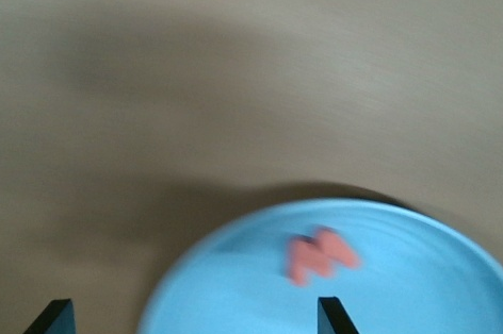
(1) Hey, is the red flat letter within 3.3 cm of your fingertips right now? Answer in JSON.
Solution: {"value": false}
